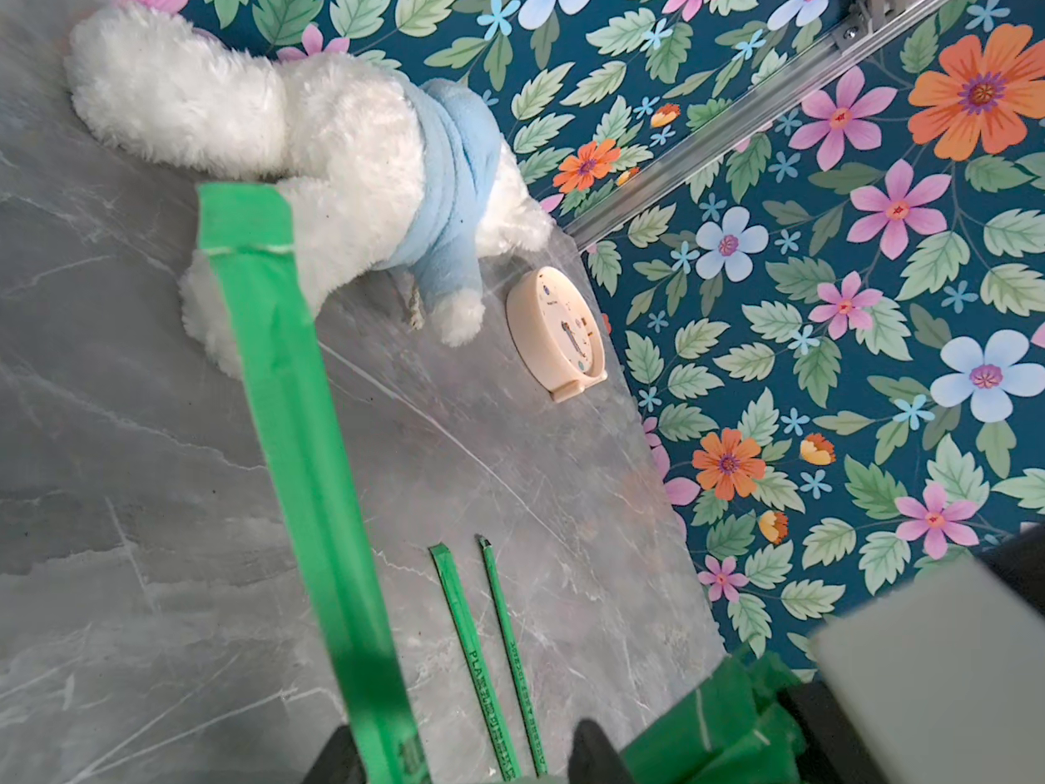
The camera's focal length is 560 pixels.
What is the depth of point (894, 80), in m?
0.62
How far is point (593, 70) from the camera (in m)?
0.55
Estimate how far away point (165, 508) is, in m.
0.25
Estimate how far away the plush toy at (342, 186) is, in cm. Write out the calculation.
Physical size ≈ 29.3 cm
Opposite edges: (79, 115), (546, 242)
Apparent size = √((546 − 79)² + (242 − 115)²) = 484 px
Depth = focal length × physical size ÷ apparent size = 560 × 29.3 ÷ 484 = 33.9 cm
